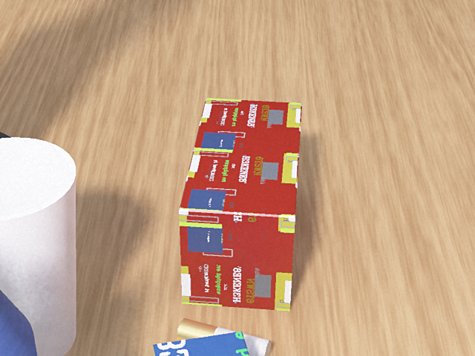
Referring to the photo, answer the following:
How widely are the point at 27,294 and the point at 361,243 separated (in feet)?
0.730

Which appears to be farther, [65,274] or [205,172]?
[205,172]

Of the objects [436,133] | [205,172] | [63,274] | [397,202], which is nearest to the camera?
[63,274]

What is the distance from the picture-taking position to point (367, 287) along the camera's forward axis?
0.529m

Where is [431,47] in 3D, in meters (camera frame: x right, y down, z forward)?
(0.172, -0.116, 0.786)

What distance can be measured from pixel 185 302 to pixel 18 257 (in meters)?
0.125

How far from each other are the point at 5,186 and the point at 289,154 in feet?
0.534

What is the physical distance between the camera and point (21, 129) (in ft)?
2.196

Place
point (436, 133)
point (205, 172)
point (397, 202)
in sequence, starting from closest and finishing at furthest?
point (205, 172) < point (397, 202) < point (436, 133)

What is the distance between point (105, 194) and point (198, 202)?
0.140m

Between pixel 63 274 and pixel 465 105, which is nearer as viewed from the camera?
pixel 63 274

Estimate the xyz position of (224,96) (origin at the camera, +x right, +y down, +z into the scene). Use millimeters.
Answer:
(-10, -66, 713)

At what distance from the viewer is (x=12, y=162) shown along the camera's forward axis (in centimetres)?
46.2

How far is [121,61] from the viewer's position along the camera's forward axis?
0.760m

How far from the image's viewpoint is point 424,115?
69.1 cm

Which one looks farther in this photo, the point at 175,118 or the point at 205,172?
the point at 175,118

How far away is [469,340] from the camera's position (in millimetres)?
494

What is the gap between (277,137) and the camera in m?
0.534

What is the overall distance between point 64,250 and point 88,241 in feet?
0.405

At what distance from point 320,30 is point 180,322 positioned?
407 millimetres

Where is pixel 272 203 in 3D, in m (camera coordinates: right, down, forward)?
(0.019, 0.014, 0.480)

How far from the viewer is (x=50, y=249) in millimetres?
427

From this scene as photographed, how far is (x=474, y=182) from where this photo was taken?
61.8 cm
